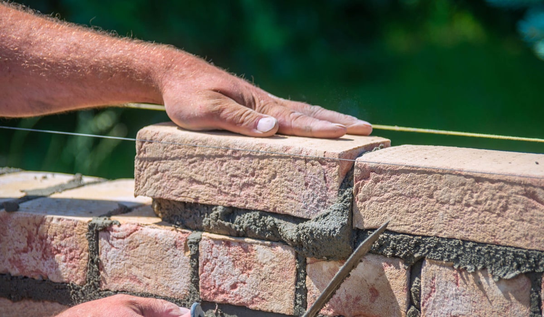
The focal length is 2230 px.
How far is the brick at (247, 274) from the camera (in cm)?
237.2
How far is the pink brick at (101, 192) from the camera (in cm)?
255.1
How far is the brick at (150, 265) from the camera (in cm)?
240.7
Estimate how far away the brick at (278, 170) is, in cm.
236.0
